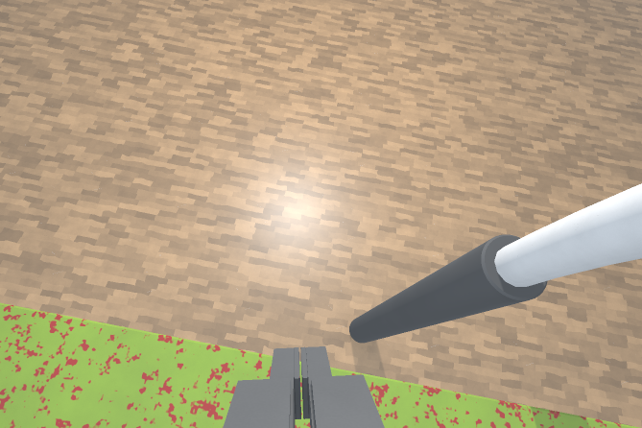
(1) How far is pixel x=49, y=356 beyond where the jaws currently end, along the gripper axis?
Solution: 9.4 inches
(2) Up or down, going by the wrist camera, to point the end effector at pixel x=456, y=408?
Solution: down
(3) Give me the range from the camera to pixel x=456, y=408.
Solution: 16.1 inches
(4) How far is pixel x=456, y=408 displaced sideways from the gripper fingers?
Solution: 7.3 inches right
